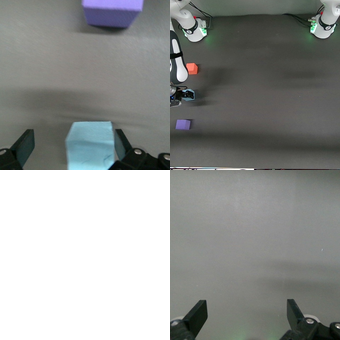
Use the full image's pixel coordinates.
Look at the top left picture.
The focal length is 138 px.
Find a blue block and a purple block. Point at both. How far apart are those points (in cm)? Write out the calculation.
Blue block: at (89, 145), depth ≈ 16.3 cm
Purple block: at (112, 12), depth ≈ 15.2 cm
Difference across the image ≈ 15.6 cm
Depth difference = 16.3 - 15.2 = 1.1 cm
Total distance = sqrt(difference across the image^2 + depth difference^2) = sqrt(15.6^2 + 1.1^2) = 15.6 cm
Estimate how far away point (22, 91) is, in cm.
22.6
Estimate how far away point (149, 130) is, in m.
0.21
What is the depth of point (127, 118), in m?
0.21
